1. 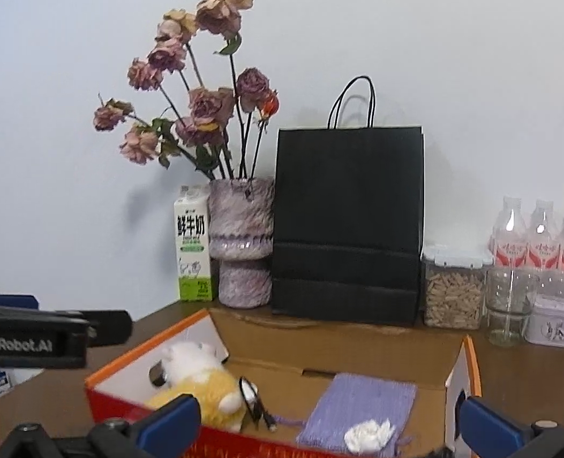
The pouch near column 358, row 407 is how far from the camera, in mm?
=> 375 mm
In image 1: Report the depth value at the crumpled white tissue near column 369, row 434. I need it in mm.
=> 299 mm
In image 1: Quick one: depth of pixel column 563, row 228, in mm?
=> 585 mm
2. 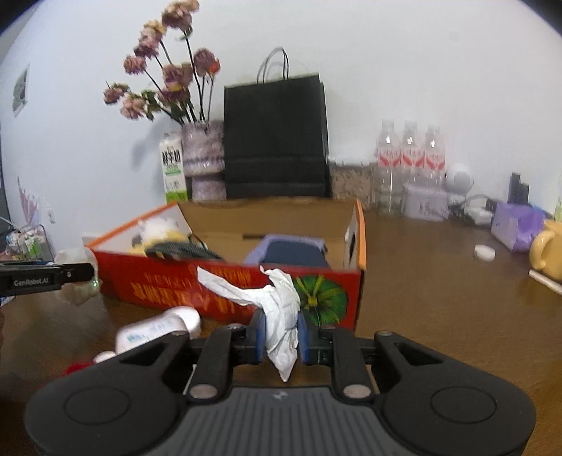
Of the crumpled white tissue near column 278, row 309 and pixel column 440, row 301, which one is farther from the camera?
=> Pixel column 440, row 301
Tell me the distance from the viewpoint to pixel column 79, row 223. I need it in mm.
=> 1083 mm
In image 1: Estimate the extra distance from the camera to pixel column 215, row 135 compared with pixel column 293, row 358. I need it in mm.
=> 170 mm
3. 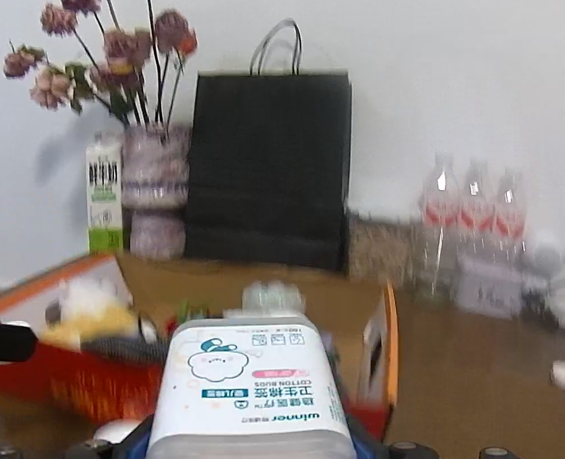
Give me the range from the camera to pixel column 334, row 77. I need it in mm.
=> 603 mm
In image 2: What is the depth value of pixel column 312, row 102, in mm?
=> 517 mm
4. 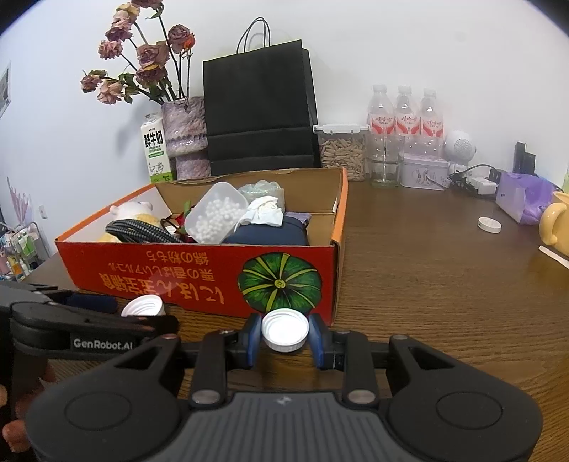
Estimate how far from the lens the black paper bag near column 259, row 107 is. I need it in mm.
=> 518 mm
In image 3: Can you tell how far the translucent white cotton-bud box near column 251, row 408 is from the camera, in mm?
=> 93 mm
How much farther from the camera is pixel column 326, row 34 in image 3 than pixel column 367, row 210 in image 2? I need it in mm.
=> 113 mm
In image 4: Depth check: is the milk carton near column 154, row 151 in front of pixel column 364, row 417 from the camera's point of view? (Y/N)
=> N
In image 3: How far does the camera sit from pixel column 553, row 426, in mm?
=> 296 mm
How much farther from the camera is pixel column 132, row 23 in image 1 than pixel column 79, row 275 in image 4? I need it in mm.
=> 688 mm
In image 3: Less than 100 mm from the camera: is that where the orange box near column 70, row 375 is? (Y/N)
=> N
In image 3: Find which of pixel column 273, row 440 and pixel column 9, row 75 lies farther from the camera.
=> Pixel column 9, row 75
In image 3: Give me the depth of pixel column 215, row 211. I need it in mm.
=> 687 mm
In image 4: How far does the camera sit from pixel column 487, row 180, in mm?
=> 469 mm
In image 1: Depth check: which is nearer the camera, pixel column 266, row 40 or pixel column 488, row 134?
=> Pixel column 488, row 134
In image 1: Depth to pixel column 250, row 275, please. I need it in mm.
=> 745 mm
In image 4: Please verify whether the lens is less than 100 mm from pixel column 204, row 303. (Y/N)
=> N
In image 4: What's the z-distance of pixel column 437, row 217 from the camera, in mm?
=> 357 mm
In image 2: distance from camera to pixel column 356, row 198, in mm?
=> 590 mm
